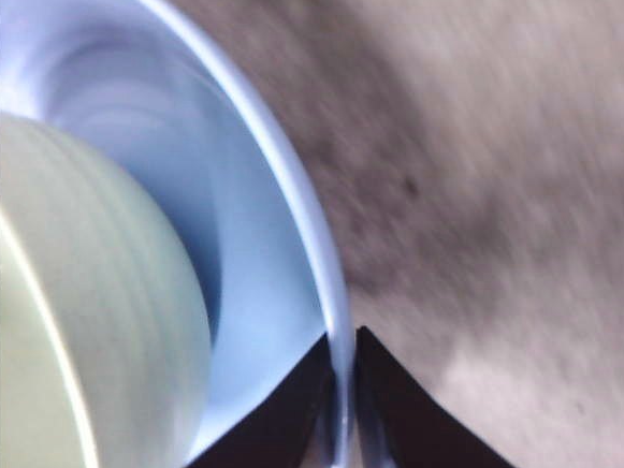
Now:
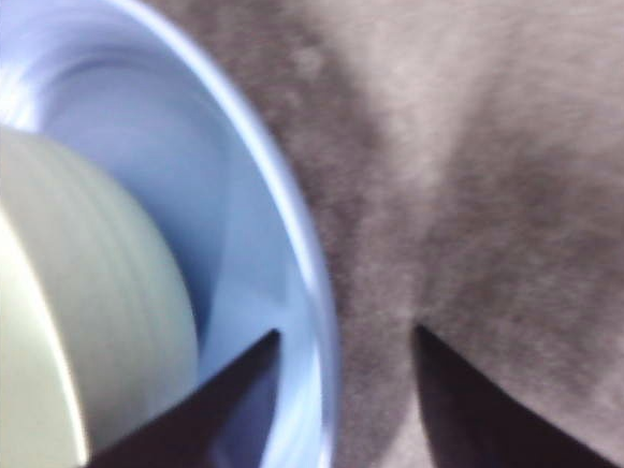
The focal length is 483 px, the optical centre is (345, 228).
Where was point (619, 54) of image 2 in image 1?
out of view
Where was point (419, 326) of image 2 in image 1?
on the gripper
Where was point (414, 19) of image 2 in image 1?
out of view
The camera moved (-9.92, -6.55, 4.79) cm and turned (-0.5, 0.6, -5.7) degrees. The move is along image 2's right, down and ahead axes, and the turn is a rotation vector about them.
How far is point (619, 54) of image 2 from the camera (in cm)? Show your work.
Match in image 1: out of view, so can't triangulate
Depth by eye ≈ 9.1 cm
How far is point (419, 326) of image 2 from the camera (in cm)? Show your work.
Match in image 1: it moves with the camera, so can't triangulate
Depth by eye ≈ 12.0 cm
